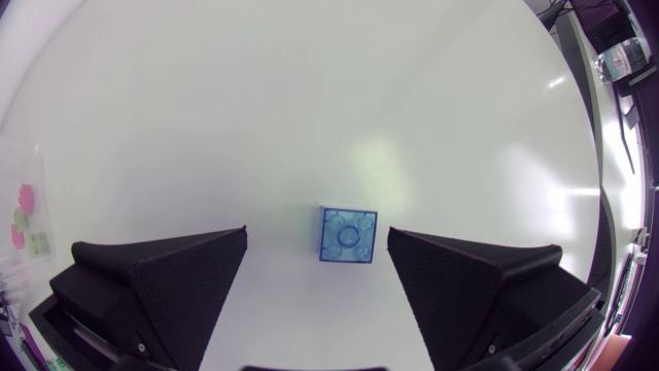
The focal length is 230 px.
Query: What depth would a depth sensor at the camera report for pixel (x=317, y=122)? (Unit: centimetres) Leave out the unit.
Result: 15.1
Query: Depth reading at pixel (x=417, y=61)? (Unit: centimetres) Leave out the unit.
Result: 16.0
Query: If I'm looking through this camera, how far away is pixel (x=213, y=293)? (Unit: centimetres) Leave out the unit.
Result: 7.1
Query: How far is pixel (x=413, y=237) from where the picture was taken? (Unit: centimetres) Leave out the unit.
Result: 8.1
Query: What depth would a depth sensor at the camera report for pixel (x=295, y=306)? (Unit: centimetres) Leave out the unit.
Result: 14.0
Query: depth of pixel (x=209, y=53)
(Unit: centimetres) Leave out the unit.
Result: 15.2
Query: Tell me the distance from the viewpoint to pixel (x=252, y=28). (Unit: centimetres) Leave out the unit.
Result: 15.5
